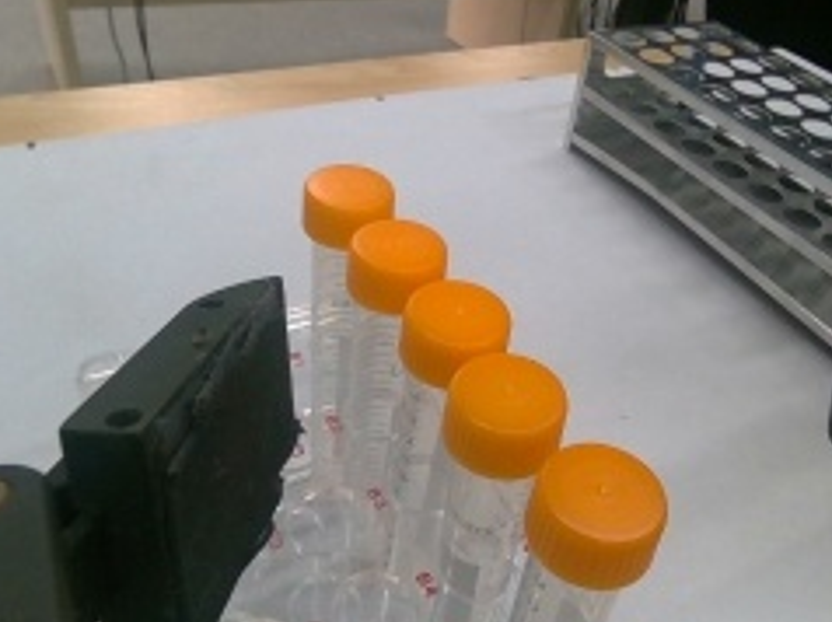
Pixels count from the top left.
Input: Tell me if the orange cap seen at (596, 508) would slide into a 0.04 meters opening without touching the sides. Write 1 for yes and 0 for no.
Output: 1
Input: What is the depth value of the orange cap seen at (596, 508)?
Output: 112 millimeters
